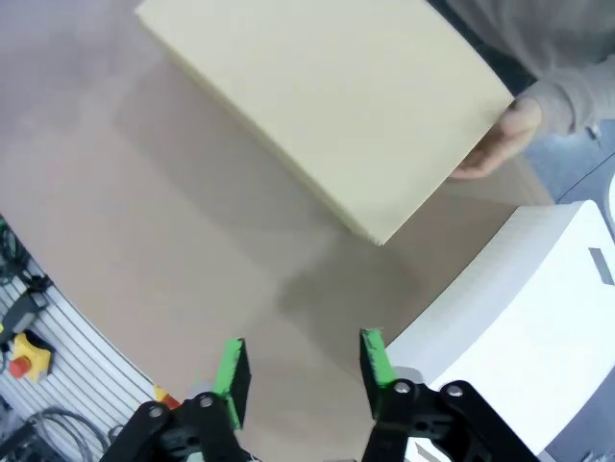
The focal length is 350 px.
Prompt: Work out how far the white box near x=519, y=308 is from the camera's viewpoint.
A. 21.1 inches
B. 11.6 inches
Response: B.

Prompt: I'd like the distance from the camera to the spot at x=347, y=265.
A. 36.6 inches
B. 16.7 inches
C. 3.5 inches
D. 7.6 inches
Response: B.

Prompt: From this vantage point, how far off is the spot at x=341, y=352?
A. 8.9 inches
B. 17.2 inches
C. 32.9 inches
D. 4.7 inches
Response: B.

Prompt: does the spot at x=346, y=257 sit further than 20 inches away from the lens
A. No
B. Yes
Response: A.

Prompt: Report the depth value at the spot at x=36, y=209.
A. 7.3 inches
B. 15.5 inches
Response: B.

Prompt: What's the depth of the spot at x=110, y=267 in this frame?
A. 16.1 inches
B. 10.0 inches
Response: A.

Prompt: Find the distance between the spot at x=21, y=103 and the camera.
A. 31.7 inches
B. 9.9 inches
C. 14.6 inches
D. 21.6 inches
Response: C.

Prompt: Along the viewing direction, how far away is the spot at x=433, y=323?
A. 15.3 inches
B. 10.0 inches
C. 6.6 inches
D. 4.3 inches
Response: A.

